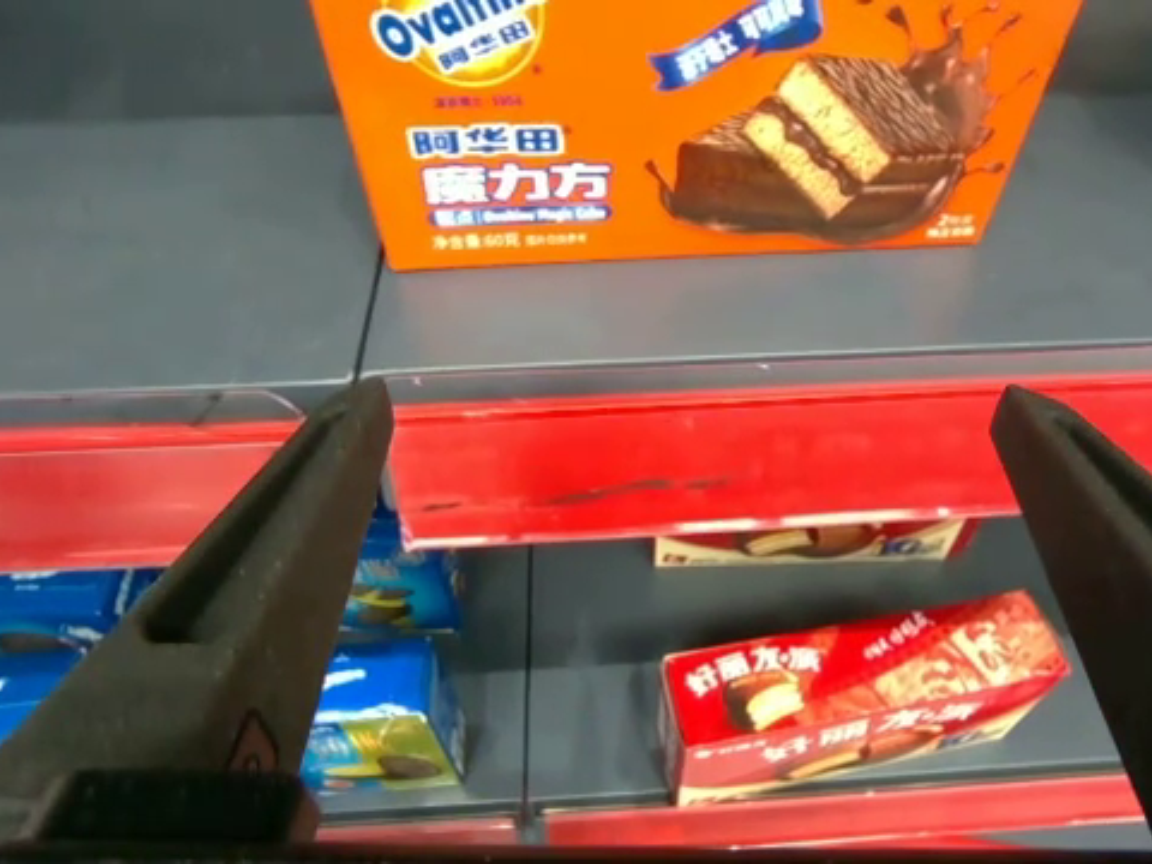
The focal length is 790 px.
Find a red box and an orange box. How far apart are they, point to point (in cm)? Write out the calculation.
Red box: pixel (798, 706), depth ≈ 43.6 cm
Orange box: pixel (584, 130), depth ≈ 19.6 cm
Offset across the image ≈ 25.0 cm
Depth offset = 43.6 - 19.6 = 24.0 cm
Straight-line distance = √(offset across the image² + depth offset²) = √(25.0² + 24.0²) = 34.7 cm
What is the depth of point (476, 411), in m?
0.20
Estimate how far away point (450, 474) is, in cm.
20.2
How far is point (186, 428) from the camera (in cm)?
19.8
